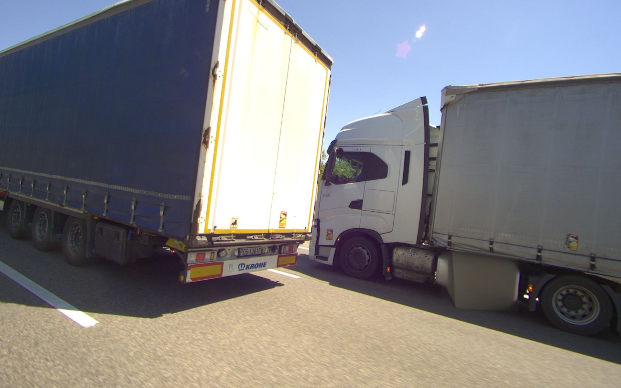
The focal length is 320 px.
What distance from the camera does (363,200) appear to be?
7117mm

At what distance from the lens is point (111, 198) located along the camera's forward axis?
4537mm

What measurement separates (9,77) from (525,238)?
11120 millimetres

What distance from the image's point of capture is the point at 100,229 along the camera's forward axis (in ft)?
15.7

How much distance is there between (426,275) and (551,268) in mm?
2200

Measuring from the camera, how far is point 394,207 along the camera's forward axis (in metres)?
6.73

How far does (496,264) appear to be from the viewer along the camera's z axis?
20.8ft

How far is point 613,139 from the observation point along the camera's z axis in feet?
16.4

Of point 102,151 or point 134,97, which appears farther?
point 102,151

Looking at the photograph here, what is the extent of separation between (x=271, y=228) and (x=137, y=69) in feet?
10.2

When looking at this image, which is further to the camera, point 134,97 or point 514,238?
point 514,238

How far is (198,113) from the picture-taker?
3.71 m

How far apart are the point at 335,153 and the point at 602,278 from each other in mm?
5886

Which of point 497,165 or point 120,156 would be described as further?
point 497,165

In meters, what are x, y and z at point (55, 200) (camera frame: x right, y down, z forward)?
(-4.39, -0.04, 5.46)

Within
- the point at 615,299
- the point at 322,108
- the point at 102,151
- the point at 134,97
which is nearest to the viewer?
the point at 322,108

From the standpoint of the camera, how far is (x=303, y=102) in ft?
11.4

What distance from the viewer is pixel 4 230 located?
746cm

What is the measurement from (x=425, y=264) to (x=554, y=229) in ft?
7.34

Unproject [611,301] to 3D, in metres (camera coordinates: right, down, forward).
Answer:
(4.80, 1.52, 5.11)

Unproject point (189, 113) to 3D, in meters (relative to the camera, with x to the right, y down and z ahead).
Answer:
(-1.45, -1.01, 3.78)

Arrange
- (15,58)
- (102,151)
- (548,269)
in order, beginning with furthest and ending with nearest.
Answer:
1. (15,58)
2. (548,269)
3. (102,151)

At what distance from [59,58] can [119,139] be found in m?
2.84
